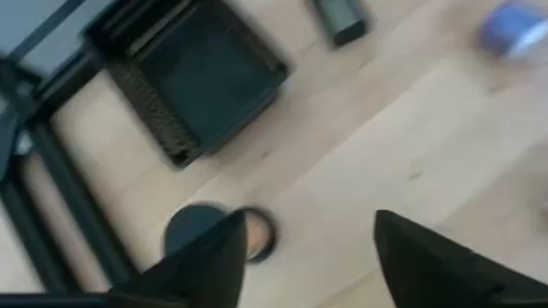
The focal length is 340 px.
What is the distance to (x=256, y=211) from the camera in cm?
27.6

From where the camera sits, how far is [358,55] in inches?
11.11

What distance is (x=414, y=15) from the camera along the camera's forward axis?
10.96 inches

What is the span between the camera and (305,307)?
0.256 m

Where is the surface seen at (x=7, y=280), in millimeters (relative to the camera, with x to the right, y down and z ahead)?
(-241, 115, 303)

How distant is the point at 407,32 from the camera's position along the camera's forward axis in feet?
0.909

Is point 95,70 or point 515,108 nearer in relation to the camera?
point 515,108

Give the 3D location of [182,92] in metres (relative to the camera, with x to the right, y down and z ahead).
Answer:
(-0.083, -0.056, 0.312)

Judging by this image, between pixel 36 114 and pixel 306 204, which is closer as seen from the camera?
pixel 306 204

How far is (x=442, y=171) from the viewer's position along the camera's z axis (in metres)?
0.252

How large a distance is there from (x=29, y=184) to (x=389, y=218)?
1.176ft

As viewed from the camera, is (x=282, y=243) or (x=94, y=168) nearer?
(x=282, y=243)

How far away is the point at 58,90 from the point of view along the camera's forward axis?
329 millimetres

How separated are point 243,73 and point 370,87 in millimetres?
110

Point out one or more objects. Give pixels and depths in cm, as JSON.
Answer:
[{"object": "black tray", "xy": [197, 75], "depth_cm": 31.1}, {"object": "hourglass", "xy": [188, 222], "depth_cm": 18.3}]

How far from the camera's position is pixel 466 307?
61 millimetres

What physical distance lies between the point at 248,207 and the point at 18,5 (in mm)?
1798
